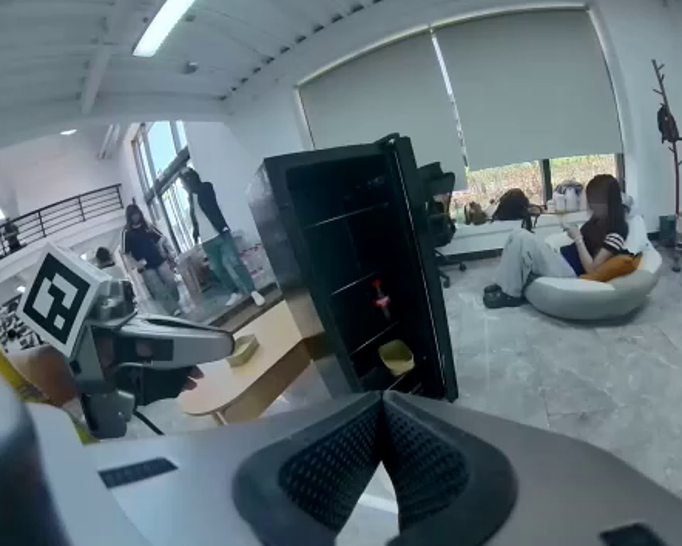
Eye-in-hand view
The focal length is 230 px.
Operator: Give me the depth of point (x=563, y=310). In meters, please.
Robot: 0.924 m.
Operator: Give me the depth of point (x=388, y=205). In meters, please.
Robot: 0.687 m.
Operator: Give me the depth of point (x=303, y=114). In meters, please.
Robot: 2.726 m.
Operator: Give me the depth of point (x=483, y=355). In meters, please.
Robot: 1.017 m.
Operator: Give me the depth of point (x=190, y=335). In meters, please.
Robot: 0.188 m.
